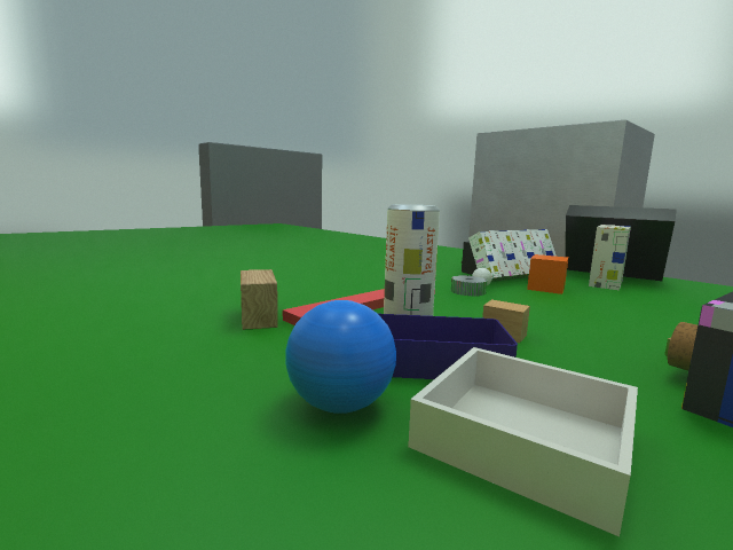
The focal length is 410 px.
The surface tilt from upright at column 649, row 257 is 33°.
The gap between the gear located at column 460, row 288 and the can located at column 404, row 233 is 16.2 cm.
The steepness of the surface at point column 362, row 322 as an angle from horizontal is 37°.
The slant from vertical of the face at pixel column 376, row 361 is 13°.
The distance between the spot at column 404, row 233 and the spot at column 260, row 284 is 15.8 cm.
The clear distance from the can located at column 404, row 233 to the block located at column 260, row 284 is 11.3 cm.
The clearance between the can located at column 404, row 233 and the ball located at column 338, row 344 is 10.9 cm.
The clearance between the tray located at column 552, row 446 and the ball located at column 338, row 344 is 2.4 cm.
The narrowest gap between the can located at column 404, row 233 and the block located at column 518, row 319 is 5.2 cm.
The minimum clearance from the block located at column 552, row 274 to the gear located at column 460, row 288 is 7.9 cm.
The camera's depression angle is 12°.
